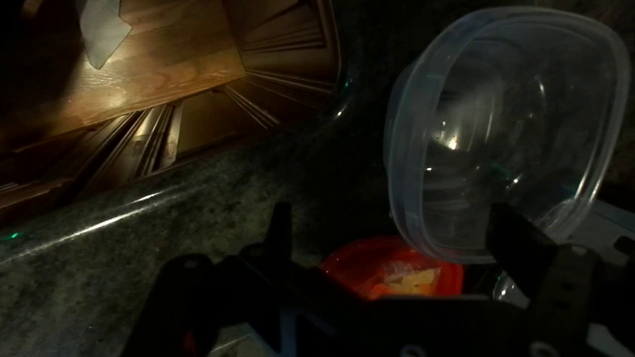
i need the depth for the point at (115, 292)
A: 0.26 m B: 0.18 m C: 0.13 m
A: 0.26 m
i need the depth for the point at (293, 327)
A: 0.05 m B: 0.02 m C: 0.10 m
C: 0.10 m
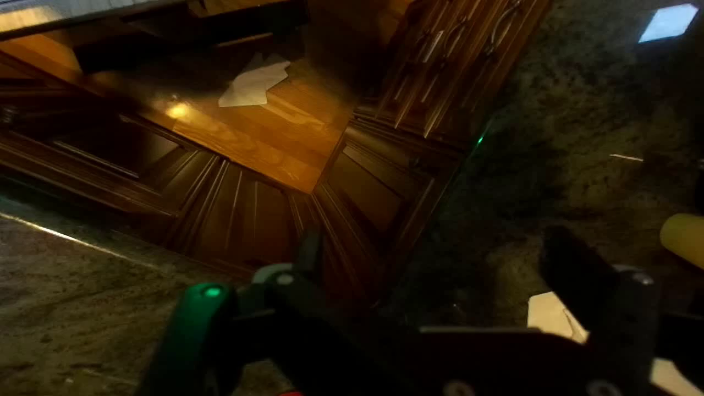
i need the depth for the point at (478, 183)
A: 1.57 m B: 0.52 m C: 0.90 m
B: 0.52 m
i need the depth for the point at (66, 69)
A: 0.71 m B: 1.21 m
B: 1.21 m
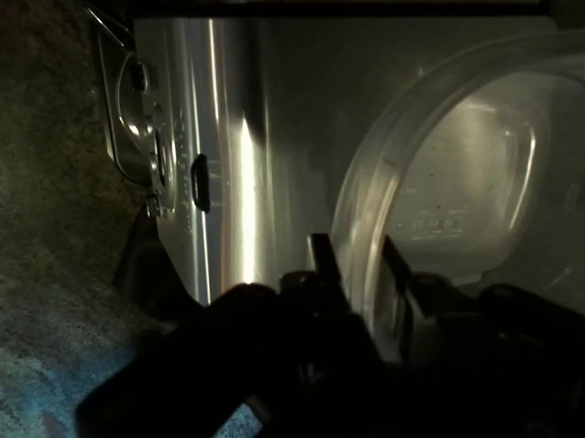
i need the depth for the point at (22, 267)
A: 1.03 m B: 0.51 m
B: 0.51 m
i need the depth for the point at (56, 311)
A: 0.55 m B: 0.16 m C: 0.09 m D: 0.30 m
A: 0.55 m
